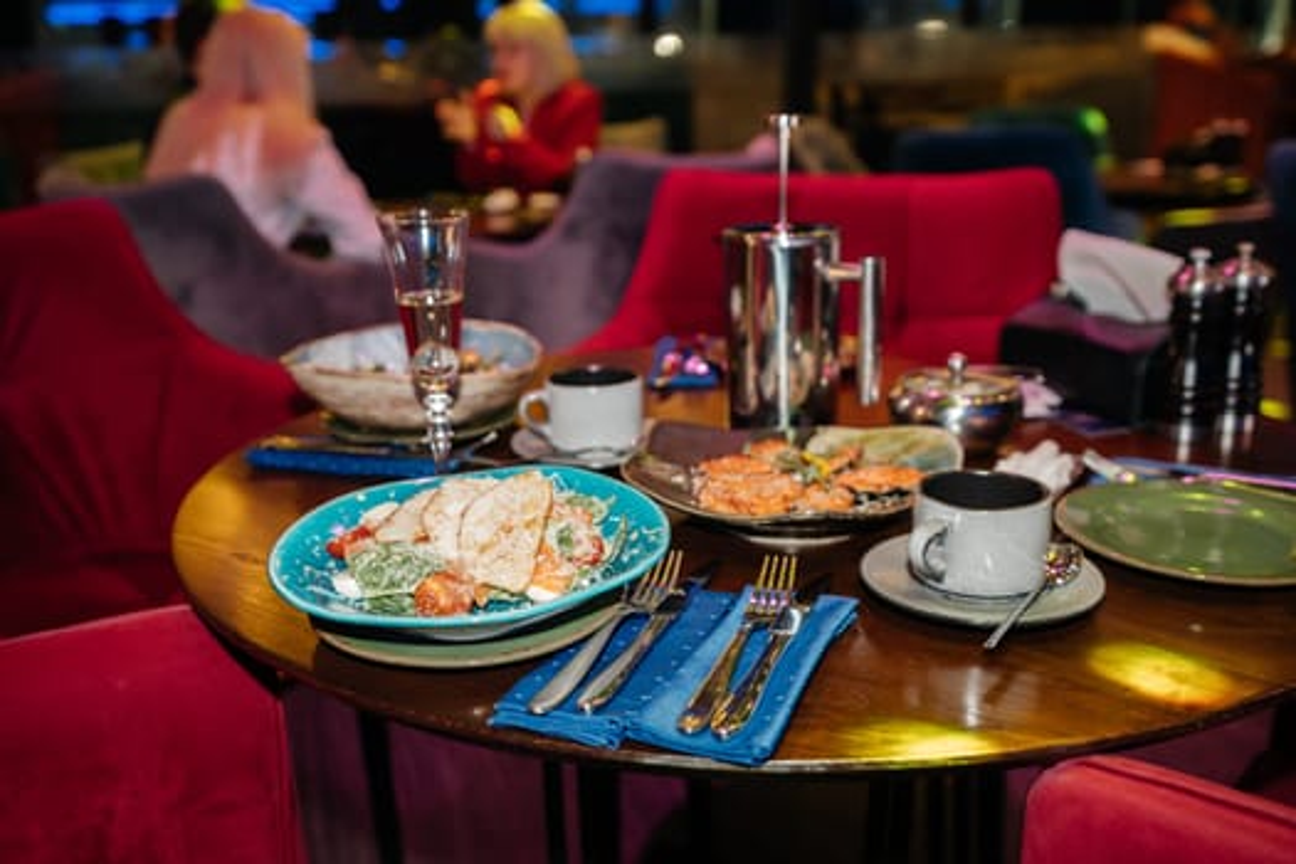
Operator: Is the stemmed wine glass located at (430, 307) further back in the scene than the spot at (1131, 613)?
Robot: Yes.
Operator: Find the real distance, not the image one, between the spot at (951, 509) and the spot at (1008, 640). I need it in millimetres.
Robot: 93 mm.
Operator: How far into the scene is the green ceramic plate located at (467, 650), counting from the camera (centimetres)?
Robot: 123.5 cm.
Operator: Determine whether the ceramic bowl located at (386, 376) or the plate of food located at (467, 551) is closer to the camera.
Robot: The plate of food.
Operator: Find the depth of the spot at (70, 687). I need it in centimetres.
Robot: 139.5 cm.
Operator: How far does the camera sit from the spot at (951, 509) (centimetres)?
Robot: 125.6 cm.
